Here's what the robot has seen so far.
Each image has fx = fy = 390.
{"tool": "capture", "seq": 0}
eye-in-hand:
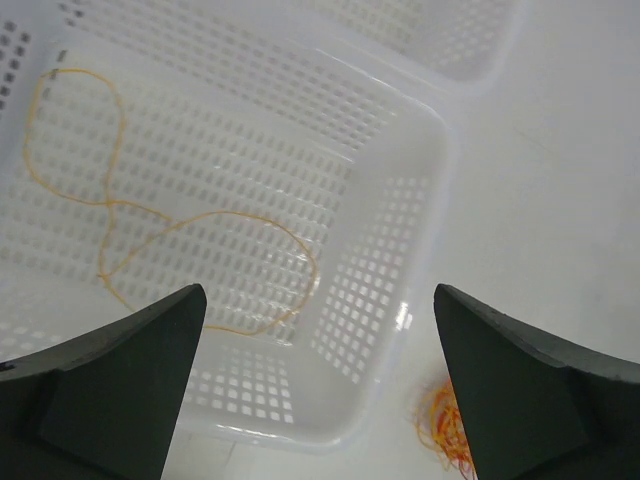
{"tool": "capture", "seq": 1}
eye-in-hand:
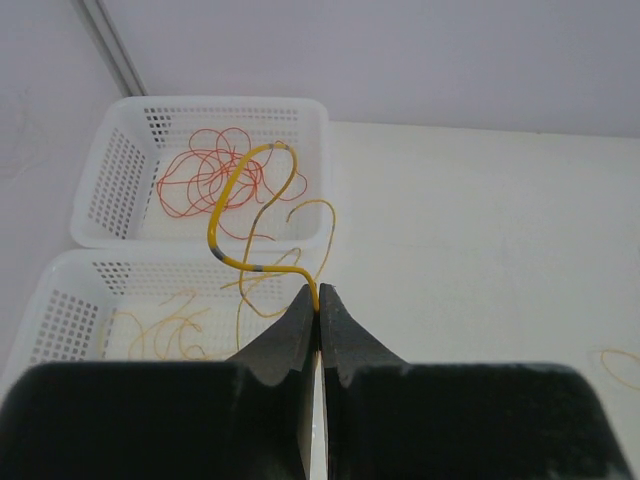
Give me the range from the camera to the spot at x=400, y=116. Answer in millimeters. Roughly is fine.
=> 724
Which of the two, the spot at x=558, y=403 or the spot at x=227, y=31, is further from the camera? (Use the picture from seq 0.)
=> spot at x=227, y=31
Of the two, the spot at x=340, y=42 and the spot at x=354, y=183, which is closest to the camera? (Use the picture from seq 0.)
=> spot at x=340, y=42
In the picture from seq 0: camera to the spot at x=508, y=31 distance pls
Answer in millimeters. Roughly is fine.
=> 286
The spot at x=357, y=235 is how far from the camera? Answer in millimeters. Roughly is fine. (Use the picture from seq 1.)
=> 638
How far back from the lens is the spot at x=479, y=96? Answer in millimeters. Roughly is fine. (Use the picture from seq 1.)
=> 672
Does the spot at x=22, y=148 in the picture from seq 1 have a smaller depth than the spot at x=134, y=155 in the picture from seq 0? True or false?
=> False.
